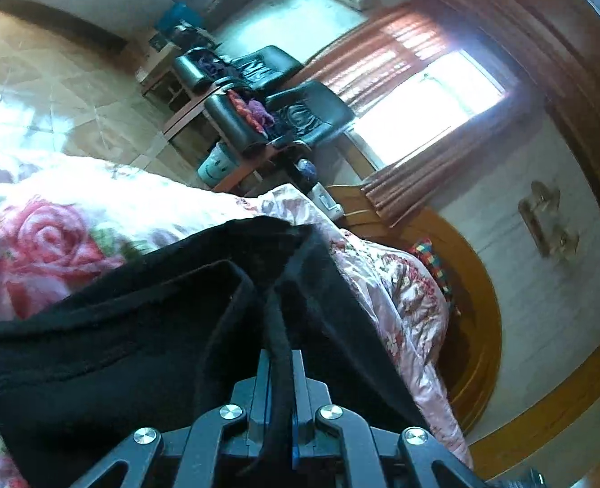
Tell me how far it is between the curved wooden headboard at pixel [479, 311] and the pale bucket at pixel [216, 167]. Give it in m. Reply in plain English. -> Straight-line distance, the curved wooden headboard at pixel [479, 311] to the pale bucket at pixel [216, 167]: 2.009 metres.
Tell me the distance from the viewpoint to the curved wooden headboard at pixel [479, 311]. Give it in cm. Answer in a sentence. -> The curved wooden headboard at pixel [479, 311] appears at a camera distance of 160.3 centimetres.
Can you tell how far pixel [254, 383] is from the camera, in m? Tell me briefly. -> Pixel [254, 383] appears at a camera distance of 0.083 metres.
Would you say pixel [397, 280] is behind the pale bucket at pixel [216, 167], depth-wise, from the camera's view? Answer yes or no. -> No
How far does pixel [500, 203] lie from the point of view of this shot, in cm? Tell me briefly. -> The distance between the lens and pixel [500, 203] is 161.7 centimetres.
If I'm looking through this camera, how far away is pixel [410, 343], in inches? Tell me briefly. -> The range from the camera to pixel [410, 343] is 27.6 inches.
